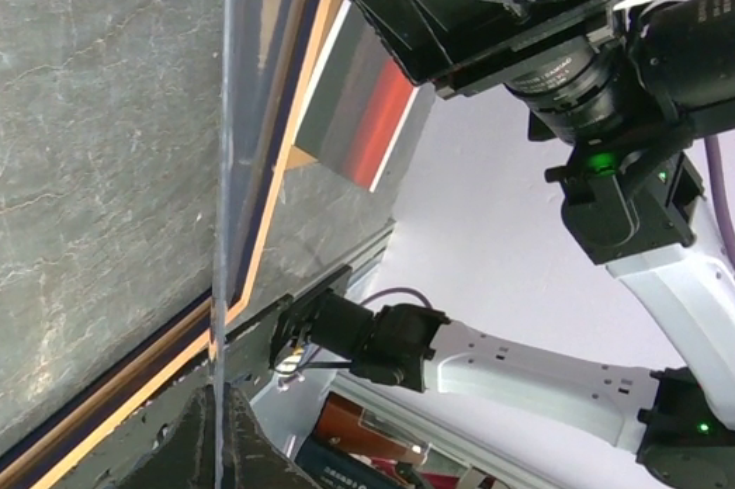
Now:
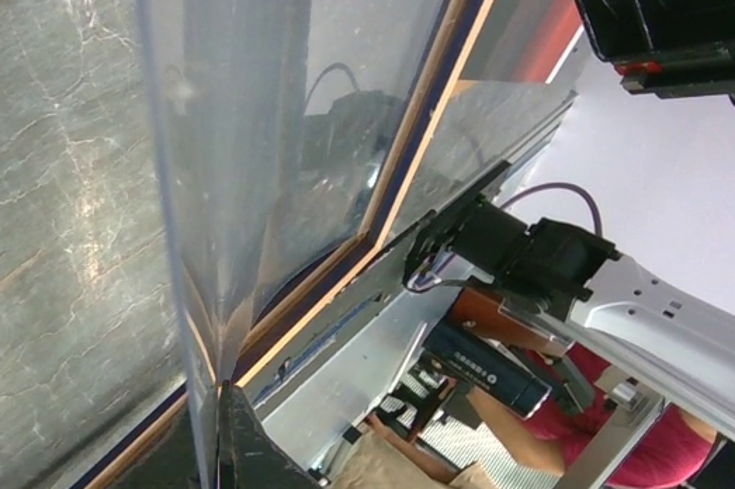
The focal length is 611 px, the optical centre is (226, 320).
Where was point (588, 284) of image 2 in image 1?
[431, 345]
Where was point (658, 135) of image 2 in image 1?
[463, 251]
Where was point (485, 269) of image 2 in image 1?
[343, 353]
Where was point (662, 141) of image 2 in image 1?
[467, 255]
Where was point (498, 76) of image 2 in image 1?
[331, 164]
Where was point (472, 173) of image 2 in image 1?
[317, 271]
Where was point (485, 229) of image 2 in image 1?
[337, 316]
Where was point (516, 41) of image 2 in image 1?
[342, 135]
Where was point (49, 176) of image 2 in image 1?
out of view
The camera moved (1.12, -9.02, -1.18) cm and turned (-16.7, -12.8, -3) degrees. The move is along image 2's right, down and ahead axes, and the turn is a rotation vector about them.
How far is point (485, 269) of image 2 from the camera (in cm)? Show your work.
In image 1: (343, 353)
Lens distortion: small
With the camera's turn undone = (343, 353) rotated by (16.7, 12.8, 3) degrees = (503, 178)
Parallax in y = 178 - 269 = -91 px
Pixels from centre = 178 - 320 = -142 px
Depth = (focal length × move down - pixels from centre × move ahead) / parallax = (611 × (-9.02) - (-142) × (-1.18)) / (-91) = (-5511.22 - 167.56) / (-91) = -5678.78 / (-91) = 62.4 cm
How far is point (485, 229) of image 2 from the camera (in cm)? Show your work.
In image 1: (337, 316)
Lens distortion: small
With the camera's turn undone = (337, 316) rotated by (16.7, 12.8, 3) degrees = (502, 135)
Parallax in y = 135 - 229 = -94 px
Pixels from centre = 135 - 320 = -185 px
Depth = (focal length × move down - pixels from centre × move ahead) / parallax = (611 × (-9.02) - (-185) × (-1.18)) / (-94) = (-5511.22 - 218.3) / (-94) = -5729.52 / (-94) = 61.0 cm
